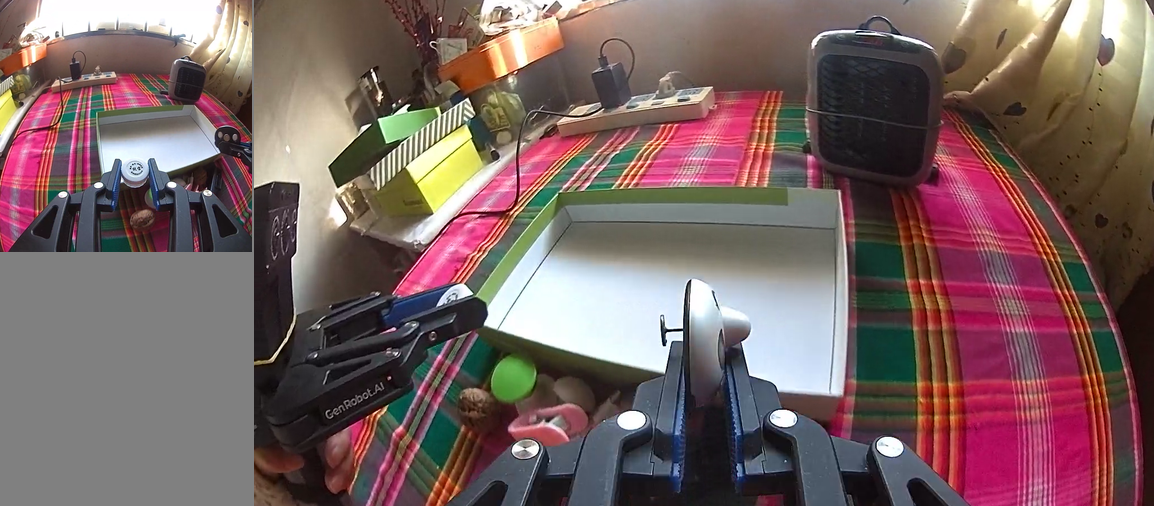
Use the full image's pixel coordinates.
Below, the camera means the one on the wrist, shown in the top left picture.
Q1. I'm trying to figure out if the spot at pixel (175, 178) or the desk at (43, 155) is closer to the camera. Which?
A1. The spot at pixel (175, 178)

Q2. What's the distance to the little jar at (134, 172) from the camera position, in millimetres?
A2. 101 mm

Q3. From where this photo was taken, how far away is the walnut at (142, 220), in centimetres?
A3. 10.2 cm

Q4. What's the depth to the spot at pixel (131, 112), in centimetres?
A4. 24.6 cm

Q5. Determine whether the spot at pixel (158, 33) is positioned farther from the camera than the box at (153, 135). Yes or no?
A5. Yes

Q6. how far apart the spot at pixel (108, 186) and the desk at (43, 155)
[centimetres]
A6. 18.7 cm

